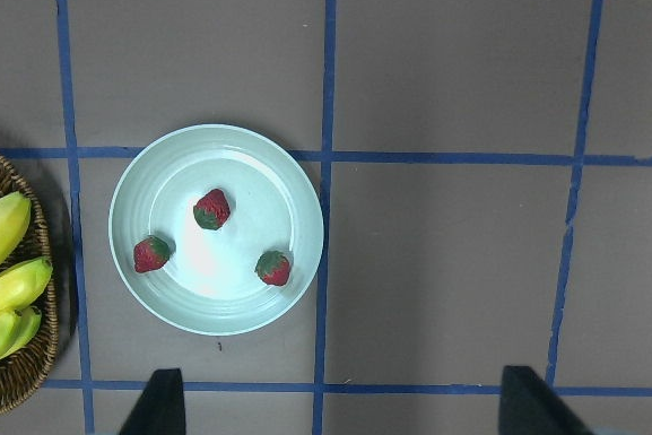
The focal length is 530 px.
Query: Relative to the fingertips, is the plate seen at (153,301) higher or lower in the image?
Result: higher
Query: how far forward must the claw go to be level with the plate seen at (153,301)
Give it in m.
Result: 0.328
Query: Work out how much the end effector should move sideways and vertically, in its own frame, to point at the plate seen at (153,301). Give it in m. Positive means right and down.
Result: (-0.160, 0.077)
